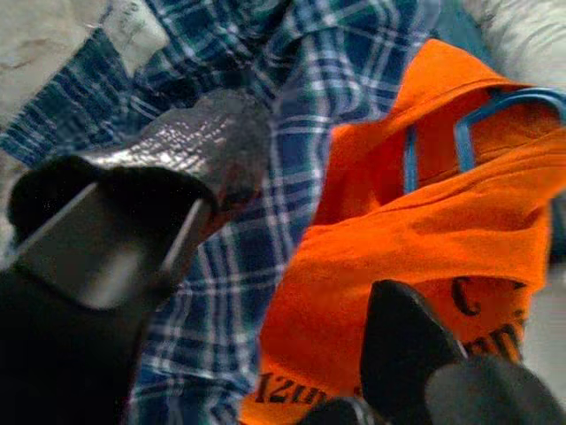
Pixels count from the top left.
Relative to the camera, the surface at column 83, row 303 sits at a depth of five centimetres.
Looking at the surface at column 112, row 364 and the surface at column 444, row 379, the camera sits closer to the surface at column 112, row 364.
The z-distance from the camera to the surface at column 126, row 304 is six centimetres.
Measured from the camera, the surface at column 78, row 137 sits behind the surface at column 476, row 374 by fifteen centimetres.
